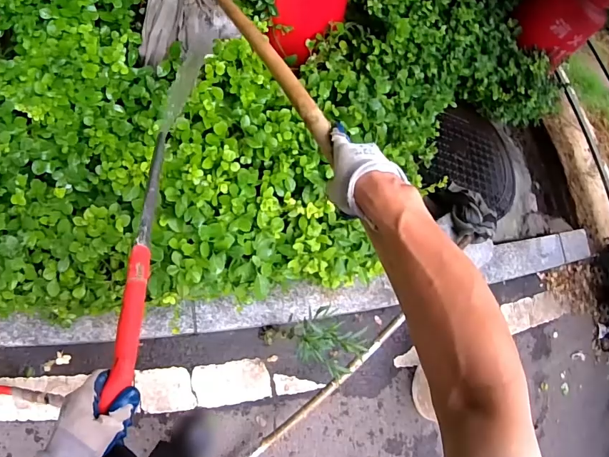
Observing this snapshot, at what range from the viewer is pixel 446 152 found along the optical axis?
175.8 cm

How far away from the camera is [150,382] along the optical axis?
4.000 feet

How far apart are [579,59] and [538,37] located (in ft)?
4.648

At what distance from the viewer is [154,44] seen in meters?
1.079

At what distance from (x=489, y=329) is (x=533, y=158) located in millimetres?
2150

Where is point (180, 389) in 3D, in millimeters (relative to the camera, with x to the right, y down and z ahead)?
(-358, 493, 1234)

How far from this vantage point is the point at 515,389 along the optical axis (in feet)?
0.984

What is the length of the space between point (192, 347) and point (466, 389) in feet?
3.588

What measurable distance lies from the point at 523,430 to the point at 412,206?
9.34 inches

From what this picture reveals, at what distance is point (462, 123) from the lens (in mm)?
1880

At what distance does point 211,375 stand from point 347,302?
488 millimetres

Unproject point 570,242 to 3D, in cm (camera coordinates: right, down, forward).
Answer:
(131.3, 6.5, 184.0)

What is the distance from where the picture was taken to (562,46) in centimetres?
166.4

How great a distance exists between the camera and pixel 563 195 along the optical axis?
204.4cm

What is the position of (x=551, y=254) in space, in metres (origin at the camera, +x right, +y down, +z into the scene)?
(1.148, 0.115, 1.777)

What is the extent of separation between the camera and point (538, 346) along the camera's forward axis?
1.676 meters

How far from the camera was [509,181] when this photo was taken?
71.17 inches
